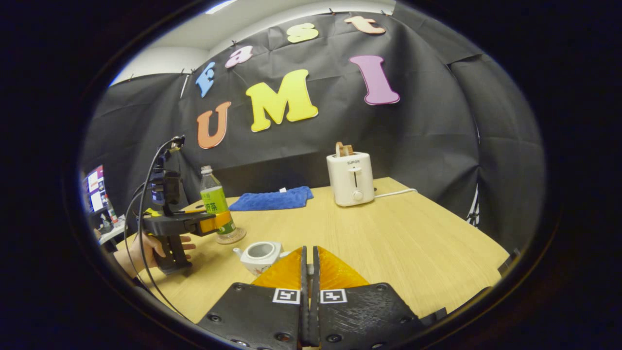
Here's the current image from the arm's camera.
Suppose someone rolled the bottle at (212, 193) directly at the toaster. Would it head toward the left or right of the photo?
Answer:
Right.
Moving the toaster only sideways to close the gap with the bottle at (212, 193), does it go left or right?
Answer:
Left.
